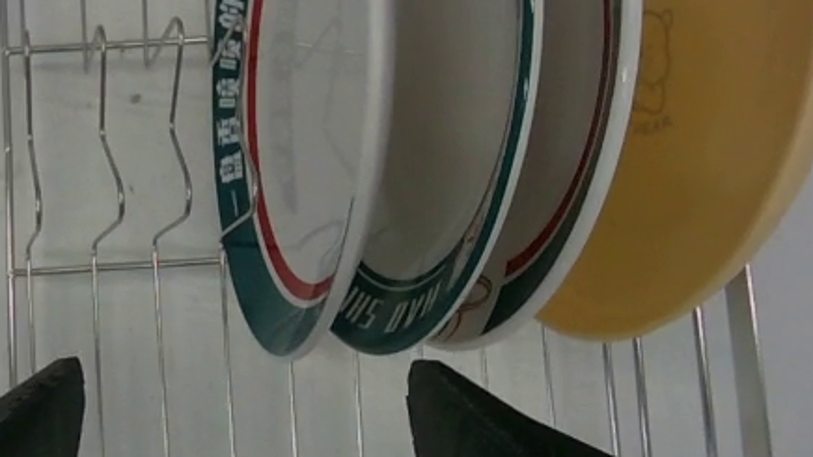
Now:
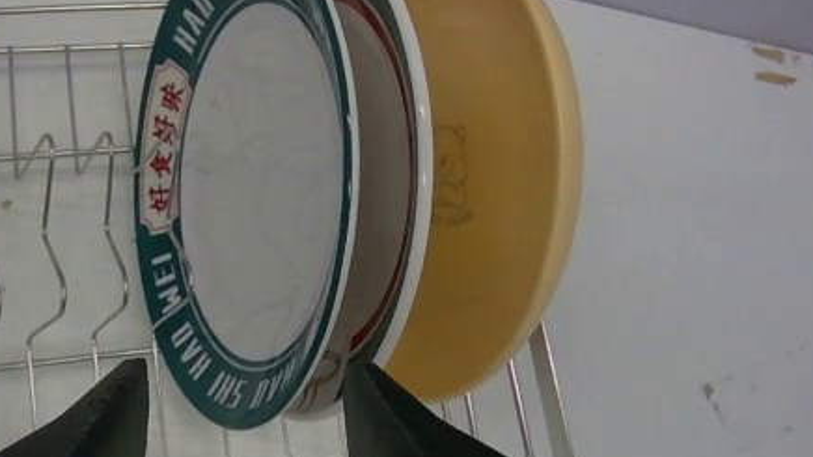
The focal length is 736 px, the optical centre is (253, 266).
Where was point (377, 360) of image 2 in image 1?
[542, 296]
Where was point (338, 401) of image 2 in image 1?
[487, 333]
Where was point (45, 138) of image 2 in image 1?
[175, 23]
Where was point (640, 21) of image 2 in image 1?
out of view
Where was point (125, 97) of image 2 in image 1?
out of view
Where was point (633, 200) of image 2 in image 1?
out of view
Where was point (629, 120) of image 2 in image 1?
out of view
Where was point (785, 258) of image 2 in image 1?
out of view
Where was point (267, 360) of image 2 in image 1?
[408, 282]
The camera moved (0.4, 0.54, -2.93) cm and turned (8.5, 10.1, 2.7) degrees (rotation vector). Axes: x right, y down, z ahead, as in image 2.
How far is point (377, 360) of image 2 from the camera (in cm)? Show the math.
Same point in image 1: (542, 296)
Lens distortion: small
With the camera's turn undone = (542, 296) rotated by (-8.5, -10.1, -2.7) degrees = (407, 392)
Parallax in y = 392 - 360 = 32 px
Pixels from centre = 392 - 266 = 126 px
Depth = (focal length * move down - pixels from centre * move ahead) / parallax = (736 * 0.54 - 126 * (-2.93)) / 32 = (397.44 - (-369.18)) / 32 = 766.62 / 32 = 24.0 cm
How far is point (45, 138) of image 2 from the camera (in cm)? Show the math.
Same point in image 1: (175, 23)
Lens distortion: small
With the camera's turn undone = (175, 23) rotated by (-8.5, -10.1, -2.7) degrees = (36, 140)
Parallax in x = 36 - 45 = -9 px, too small to triangulate
Estimated depth ~ 40.3 cm
